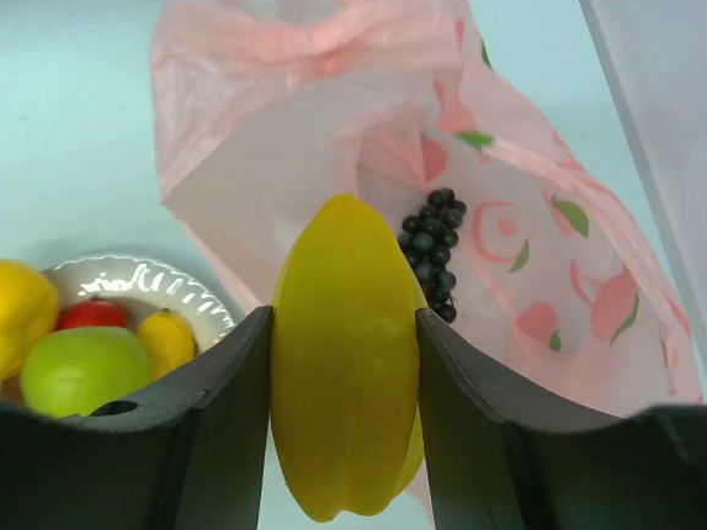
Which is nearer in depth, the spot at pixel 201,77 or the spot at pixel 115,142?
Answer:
the spot at pixel 201,77
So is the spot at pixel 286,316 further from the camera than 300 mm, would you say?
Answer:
no
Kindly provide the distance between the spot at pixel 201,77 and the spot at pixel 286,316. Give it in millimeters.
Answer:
129 mm
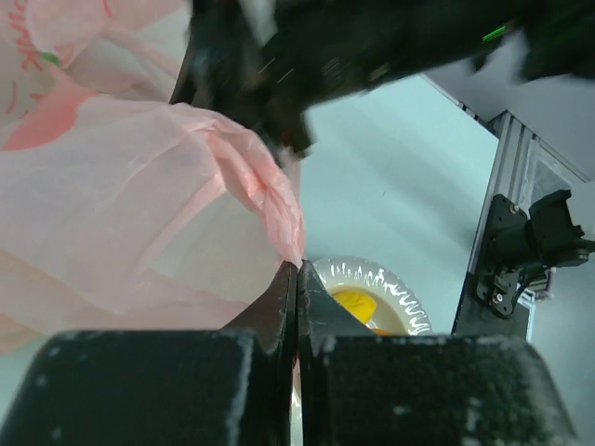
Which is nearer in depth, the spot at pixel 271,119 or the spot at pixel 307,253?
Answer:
the spot at pixel 271,119
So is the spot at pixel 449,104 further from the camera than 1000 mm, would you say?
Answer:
no
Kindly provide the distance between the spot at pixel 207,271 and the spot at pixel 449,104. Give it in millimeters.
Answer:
526 mm
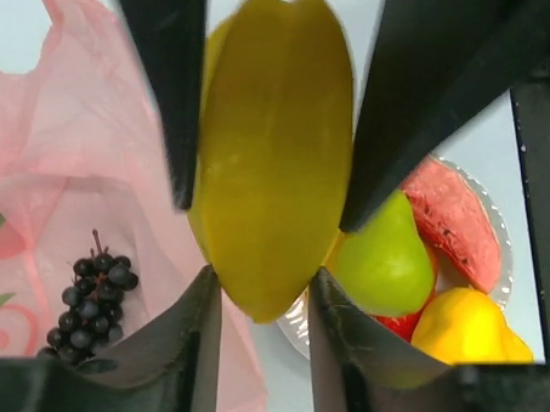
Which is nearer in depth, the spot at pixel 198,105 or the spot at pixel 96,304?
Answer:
the spot at pixel 198,105
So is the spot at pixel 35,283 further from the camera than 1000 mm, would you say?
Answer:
no
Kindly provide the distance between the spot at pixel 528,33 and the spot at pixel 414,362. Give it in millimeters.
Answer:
60 mm
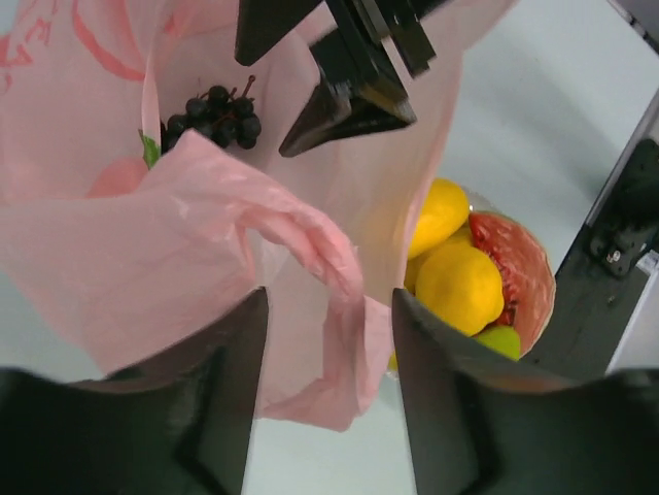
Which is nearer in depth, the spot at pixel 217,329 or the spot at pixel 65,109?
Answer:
the spot at pixel 217,329
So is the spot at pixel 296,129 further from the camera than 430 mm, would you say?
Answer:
no
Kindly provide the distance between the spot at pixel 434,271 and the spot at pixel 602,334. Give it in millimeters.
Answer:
305 mm
